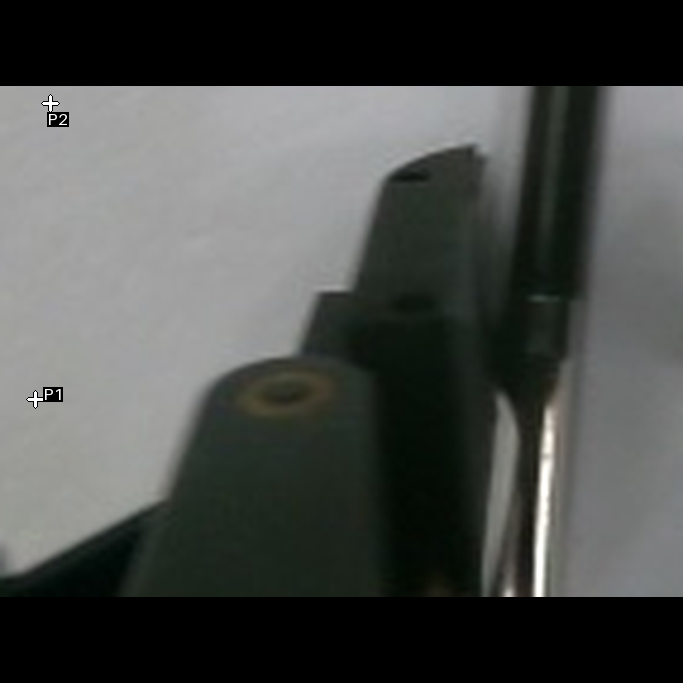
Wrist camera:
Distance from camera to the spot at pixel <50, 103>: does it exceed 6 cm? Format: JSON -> {"value": true}
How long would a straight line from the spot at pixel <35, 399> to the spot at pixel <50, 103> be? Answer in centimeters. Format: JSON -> {"value_cm": 3.4}
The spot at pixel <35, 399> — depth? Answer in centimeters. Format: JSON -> {"value_cm": 12.9}
